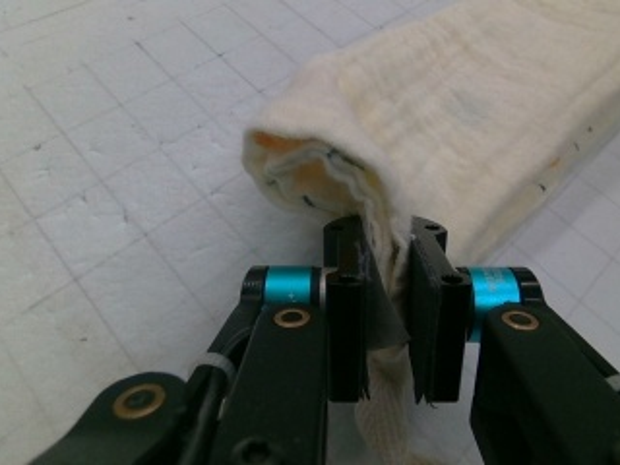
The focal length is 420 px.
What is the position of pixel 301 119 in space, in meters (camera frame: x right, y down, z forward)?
(-0.002, -0.024, 0.090)

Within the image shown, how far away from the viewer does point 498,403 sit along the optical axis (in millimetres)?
64

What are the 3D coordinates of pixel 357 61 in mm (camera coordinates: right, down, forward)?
(13, -47, 114)

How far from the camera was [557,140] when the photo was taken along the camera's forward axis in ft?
0.36

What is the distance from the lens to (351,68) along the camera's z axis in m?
0.11

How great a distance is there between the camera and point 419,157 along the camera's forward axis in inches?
3.99

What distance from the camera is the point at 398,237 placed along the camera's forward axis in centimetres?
8.6

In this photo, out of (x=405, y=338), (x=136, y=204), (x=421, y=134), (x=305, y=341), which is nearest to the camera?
(x=305, y=341)

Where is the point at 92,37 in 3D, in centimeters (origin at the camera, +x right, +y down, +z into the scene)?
(-8.0, -7.2, 16.1)

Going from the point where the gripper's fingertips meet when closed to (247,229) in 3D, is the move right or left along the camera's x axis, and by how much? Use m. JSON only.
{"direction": "left", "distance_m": 0.036}

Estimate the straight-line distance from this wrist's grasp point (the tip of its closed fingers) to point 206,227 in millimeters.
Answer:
50

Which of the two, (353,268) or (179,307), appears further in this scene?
(179,307)

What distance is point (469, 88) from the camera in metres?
0.12

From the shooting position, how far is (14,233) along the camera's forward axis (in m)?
0.12

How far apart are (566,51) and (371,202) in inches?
3.86

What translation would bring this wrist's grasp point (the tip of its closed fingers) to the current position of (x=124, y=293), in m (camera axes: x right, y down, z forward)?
(-0.066, 0.008, 0.000)

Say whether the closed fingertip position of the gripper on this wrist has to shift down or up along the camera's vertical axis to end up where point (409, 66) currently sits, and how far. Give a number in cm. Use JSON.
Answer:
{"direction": "up", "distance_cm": 5.5}

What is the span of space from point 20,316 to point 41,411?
0.98 inches

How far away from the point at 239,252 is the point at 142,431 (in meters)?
0.07

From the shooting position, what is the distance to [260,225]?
0.405 ft

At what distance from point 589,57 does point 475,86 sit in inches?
1.73

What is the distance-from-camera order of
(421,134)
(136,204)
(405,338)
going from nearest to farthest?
1. (405,338)
2. (421,134)
3. (136,204)

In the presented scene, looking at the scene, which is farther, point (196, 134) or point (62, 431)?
point (196, 134)

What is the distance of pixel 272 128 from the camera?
0.09 metres

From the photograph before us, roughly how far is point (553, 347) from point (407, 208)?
0.127ft

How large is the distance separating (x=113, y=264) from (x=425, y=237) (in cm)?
8.3

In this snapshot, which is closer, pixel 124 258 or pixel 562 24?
pixel 124 258
